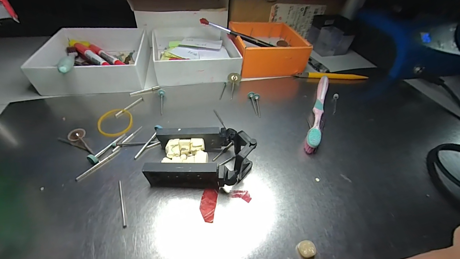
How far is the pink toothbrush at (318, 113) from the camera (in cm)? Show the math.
Edge pixels: (327, 77), (309, 154)
Physical span parallel to the image plane ≈ 11.1 cm
Span in pixels = √((327 - 309)² + (154 - 77)²) = 79 px
Focal length ≈ 200 px
Depth = focal length × physical span / span in pixels = 200 × 11.1 / 79 = 28.1 cm
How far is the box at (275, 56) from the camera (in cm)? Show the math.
Edge pixels: (235, 46), (312, 46)
Physical span parallel to the image plane ≈ 14.2 cm
Span in pixels = 312 - 235 = 77 px
Depth = focal length × physical span / span in pixels = 200 × 14.2 / 77 = 36.9 cm
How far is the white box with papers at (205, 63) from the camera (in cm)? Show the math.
Edge pixels: (153, 62), (241, 55)
Physical span parallel to the image plane ≈ 15.5 cm
Span in pixels = √((241 - 153)² + (62 - 55)²) = 88 px
Depth = focal length × physical span / span in pixels = 200 × 15.5 / 88 = 35.2 cm
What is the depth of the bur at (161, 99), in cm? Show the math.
Edge pixels: (161, 88), (161, 114)
Physical span parallel to the image plane ≈ 3.5 cm
Span in pixels = 114 - 88 = 26 px
Depth = focal length × physical span / span in pixels = 200 × 3.5 / 26 = 26.9 cm
